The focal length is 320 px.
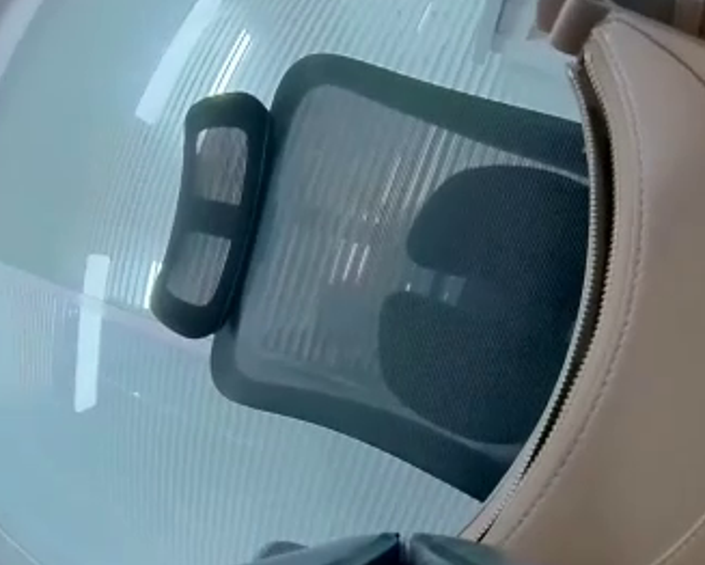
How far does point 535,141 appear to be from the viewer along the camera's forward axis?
0.32 metres

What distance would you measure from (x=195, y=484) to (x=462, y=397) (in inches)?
25.03

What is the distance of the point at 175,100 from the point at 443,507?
3.370 feet

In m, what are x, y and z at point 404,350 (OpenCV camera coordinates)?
(0.061, 0.079, 0.374)

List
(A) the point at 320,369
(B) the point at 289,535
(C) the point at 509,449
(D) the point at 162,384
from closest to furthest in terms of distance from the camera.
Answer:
(C) the point at 509,449 → (A) the point at 320,369 → (B) the point at 289,535 → (D) the point at 162,384

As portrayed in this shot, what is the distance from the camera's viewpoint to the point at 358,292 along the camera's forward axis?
413mm

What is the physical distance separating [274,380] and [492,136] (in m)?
0.43

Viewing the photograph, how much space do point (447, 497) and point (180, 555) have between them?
2.303 feet

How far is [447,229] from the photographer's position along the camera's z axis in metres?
0.36

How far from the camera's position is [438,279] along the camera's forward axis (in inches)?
14.32

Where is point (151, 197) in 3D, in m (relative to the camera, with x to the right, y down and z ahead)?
(-0.420, -0.193, 0.661)

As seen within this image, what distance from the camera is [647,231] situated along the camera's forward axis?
0.08 metres

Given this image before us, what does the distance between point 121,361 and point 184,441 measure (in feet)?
0.77

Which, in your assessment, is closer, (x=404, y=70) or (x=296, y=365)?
(x=296, y=365)

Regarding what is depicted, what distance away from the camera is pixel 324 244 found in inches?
17.47

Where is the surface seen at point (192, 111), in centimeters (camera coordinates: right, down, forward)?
(-23.9, -26.3, 47.0)

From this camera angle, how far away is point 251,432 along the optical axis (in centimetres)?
59.1

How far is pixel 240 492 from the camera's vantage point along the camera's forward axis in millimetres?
584

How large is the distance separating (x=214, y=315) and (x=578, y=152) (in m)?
0.53

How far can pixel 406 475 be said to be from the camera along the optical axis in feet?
1.76

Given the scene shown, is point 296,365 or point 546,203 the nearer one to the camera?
point 546,203

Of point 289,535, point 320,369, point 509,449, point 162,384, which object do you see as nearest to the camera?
point 509,449
